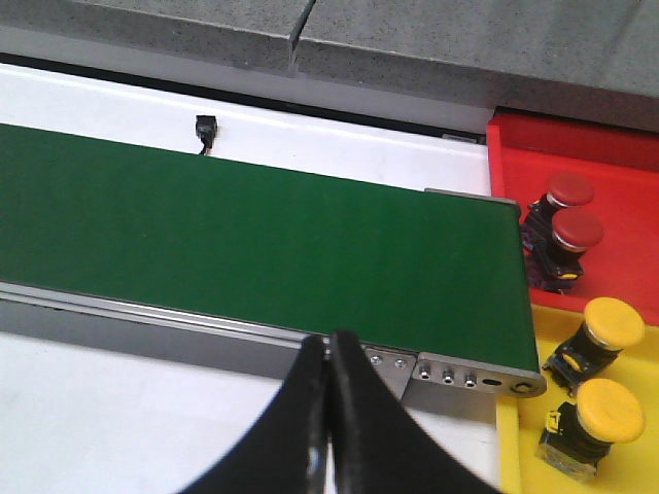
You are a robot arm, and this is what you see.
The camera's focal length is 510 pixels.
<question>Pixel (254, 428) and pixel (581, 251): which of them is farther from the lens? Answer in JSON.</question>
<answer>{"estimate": "pixel (581, 251)"}</answer>
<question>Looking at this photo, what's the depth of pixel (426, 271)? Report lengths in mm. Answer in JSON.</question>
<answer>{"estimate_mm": 360}</answer>
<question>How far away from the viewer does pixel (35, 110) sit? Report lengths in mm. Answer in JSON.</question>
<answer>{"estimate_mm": 560}</answer>
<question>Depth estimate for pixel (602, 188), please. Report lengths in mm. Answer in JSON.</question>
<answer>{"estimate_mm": 532}</answer>
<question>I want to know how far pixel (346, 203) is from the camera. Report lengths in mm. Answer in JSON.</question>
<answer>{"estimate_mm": 399}</answer>
